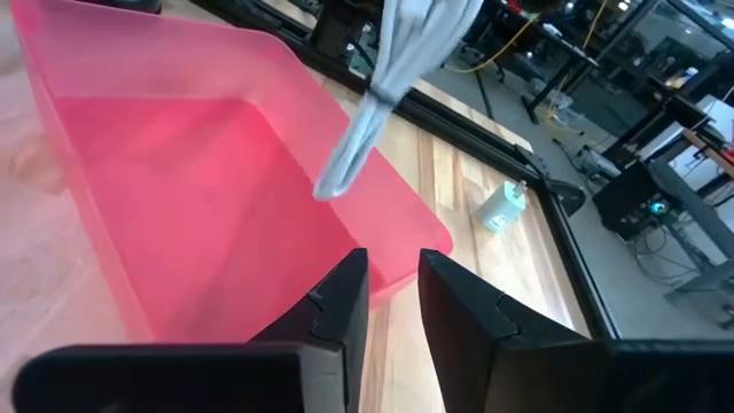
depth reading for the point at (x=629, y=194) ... 2.9 m
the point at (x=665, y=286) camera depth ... 2.6 m
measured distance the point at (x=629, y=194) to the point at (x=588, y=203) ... 0.3 m
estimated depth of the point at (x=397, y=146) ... 0.4 m
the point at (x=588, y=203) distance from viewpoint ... 3.1 m
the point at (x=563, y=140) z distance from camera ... 3.8 m
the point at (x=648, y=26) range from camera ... 3.6 m
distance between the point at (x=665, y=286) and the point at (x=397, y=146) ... 3.1 m
